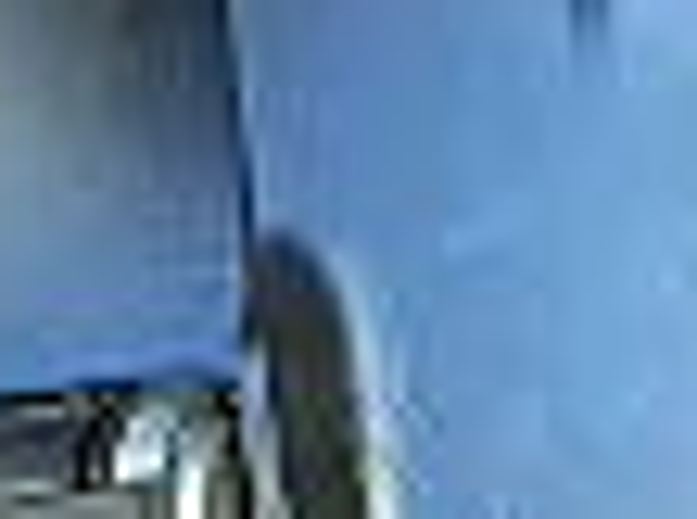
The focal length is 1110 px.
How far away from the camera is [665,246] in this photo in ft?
1.31

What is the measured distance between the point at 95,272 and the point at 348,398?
0.458 feet

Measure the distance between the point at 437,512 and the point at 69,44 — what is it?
10.98 inches

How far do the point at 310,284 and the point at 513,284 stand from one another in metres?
0.07

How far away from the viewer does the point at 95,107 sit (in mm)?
505

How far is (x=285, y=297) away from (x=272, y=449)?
0.06m

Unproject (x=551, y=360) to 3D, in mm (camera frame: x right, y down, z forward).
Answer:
(72, 37, 399)

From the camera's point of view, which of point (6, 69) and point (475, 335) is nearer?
point (475, 335)

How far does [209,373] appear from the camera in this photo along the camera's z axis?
0.45 m

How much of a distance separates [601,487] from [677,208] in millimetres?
101

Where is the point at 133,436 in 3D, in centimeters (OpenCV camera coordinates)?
(-6.9, 5.7, 34.8)

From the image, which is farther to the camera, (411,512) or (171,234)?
(171,234)

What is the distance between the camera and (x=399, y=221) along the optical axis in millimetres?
422

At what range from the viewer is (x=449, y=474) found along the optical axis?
395mm

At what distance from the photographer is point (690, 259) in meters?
0.40

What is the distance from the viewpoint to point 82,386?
0.46m

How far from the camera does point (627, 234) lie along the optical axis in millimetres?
404

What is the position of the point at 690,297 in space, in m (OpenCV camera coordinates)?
(0.118, 0.014, 0.394)

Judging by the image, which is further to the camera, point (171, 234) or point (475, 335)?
point (171, 234)

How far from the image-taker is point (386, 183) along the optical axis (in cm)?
42.7

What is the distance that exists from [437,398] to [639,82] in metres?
0.13
